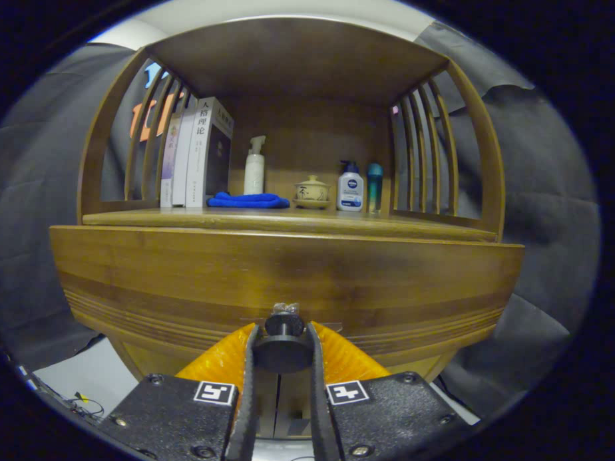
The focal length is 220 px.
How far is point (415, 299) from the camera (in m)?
0.154
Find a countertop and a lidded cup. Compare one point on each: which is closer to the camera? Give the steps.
Countertop: pixel (287, 223), depth ~ 15.7 cm
Lidded cup: pixel (312, 191), depth ~ 43.2 cm
Comparison: 15.7 < 43.2
Answer: countertop
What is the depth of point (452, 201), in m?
0.261
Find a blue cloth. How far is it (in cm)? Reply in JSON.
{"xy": [248, 200], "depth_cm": 37.8}
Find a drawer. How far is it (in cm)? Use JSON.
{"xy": [280, 279], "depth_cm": 15.2}
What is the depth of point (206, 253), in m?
0.149
